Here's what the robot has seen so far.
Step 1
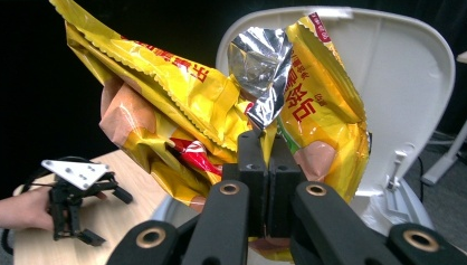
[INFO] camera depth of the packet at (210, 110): 118 mm
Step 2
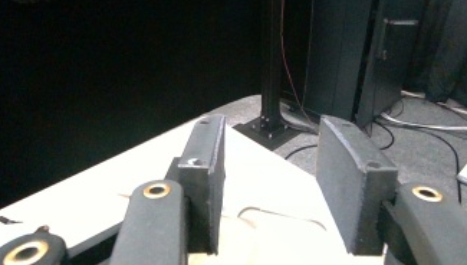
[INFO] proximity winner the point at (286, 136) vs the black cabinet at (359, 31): The black cabinet at (359, 31)
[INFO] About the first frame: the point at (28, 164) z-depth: 1028 mm
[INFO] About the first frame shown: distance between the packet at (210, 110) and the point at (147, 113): 32 mm
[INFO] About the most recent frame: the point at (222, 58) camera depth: 1601 mm
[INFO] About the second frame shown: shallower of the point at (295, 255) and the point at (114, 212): The point at (295, 255)
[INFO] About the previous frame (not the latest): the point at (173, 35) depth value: 1212 mm
